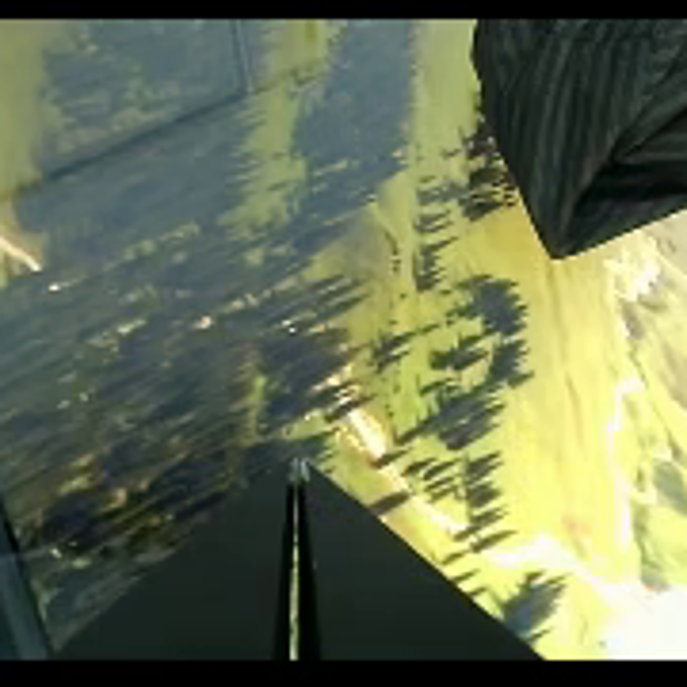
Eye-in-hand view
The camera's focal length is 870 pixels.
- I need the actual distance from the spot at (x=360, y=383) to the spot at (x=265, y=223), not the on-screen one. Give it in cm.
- about 13.2 centimeters
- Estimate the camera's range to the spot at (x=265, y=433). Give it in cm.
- about 52.4 centimeters
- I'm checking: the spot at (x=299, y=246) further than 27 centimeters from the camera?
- yep
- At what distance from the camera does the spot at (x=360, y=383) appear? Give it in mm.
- about 547 millimeters
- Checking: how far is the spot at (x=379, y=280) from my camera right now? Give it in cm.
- about 58.0 centimeters
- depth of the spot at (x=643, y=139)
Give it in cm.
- about 54.0 centimeters
